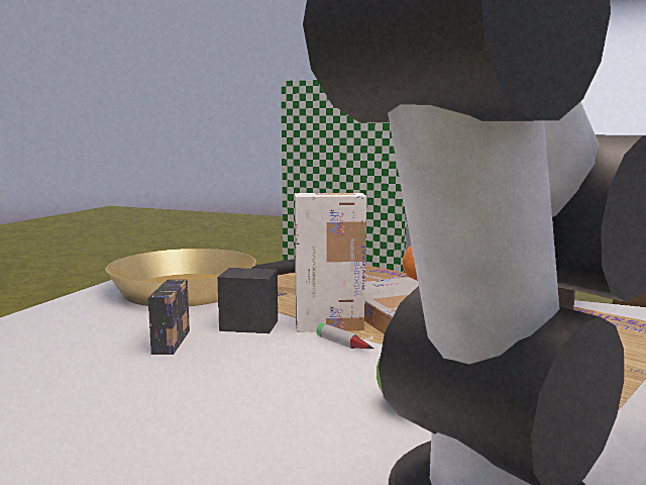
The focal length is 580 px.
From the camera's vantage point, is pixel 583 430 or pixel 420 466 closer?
pixel 583 430

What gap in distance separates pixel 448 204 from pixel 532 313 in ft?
0.25

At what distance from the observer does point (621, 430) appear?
20.24 inches

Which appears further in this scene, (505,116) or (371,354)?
(371,354)

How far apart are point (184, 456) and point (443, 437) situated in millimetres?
229

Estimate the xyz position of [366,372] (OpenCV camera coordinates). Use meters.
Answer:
(0.048, 0.143, 0.637)

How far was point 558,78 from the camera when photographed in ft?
0.84

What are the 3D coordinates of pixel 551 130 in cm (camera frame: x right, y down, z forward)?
(11.7, -5.7, 29.7)

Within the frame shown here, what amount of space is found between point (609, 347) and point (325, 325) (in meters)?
0.44

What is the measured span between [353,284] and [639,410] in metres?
0.35

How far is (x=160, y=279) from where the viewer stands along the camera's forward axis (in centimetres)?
100.9

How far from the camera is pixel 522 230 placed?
0.948ft

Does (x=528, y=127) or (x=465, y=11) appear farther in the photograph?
(x=528, y=127)

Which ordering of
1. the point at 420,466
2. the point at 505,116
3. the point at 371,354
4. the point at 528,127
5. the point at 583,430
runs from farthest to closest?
the point at 371,354
the point at 420,466
the point at 583,430
the point at 528,127
the point at 505,116

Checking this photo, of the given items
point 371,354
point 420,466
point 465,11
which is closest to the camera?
point 465,11

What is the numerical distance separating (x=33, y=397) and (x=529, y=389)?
49.0 cm

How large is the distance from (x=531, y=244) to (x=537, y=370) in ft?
0.21

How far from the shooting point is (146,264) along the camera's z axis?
102.1cm

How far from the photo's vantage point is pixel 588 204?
32.2 centimetres

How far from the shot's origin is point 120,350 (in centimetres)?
69.9

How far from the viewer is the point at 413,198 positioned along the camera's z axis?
303mm

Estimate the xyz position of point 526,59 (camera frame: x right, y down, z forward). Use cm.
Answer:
(8.4, -7.6, 23.9)

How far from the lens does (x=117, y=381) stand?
0.61m
